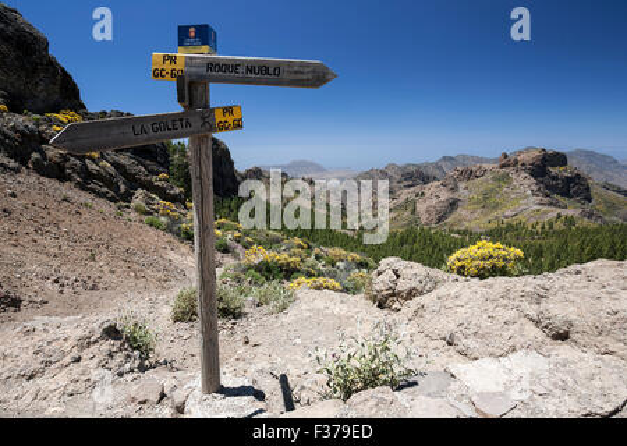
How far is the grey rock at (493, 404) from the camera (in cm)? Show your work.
Opposite edges: (472, 403), (517, 403)
Real size ≈ 39.6 cm
Size in the image = 517 - 472 = 45 px
Focal length ≈ 310 px
Depth = focal length · real size / size in the image = 310 · 39.6 / 45 = 272.8 cm
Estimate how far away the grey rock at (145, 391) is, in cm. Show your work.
Opposite edges: (130, 394), (165, 394)
Real size ≈ 40.7 cm
Size in the image = 165 - 130 = 35 px
Depth = focal length · real size / size in the image = 310 · 40.7 / 35 = 360.5 cm
